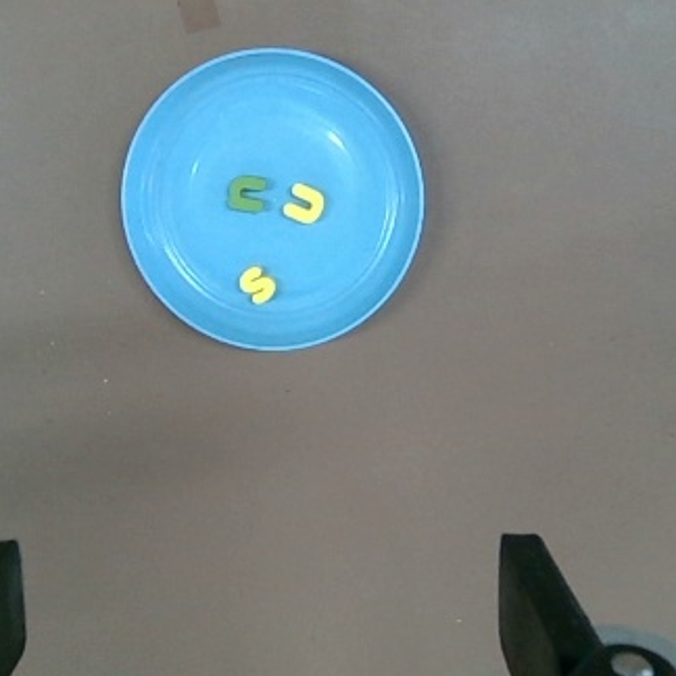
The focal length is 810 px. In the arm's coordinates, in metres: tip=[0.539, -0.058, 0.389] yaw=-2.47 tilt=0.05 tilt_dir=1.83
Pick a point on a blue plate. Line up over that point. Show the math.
Blue plate: pixel (280, 115)
Where the gripper would land: (315, 263)
Offset right in the picture ≈ -0.021 m
Offset up in the picture ≈ 0.099 m
Picture right, in the arm's axes = (cos(yaw), sin(yaw)) = (cos(-2.47), sin(-2.47)) = (-0.783, -0.622)
Picture up, in the arm's axes = (-sin(yaw), cos(yaw)) = (0.622, -0.783)
Move = offset right * picture right + offset up * picture up = -0.021 * (-0.783, -0.622) + 0.099 * (0.622, -0.783) = (0.078, -0.064) m
New position = tip + move = (0.539, -0.058) + (0.078, -0.064) = (0.617, -0.122) m
Distance to move = sqrt(0.078^2 + (-0.064)^2) = 0.101 m
Lined up already (within 0.02 m)? 0.101 >= 0.02, so no
